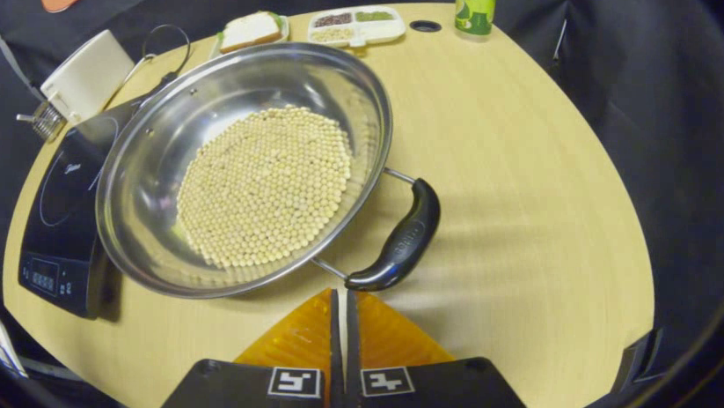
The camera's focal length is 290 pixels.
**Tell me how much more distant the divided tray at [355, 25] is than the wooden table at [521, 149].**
13.5 cm.

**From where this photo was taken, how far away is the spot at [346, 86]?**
24.2 cm.

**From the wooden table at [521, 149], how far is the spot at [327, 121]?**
20.0 cm.

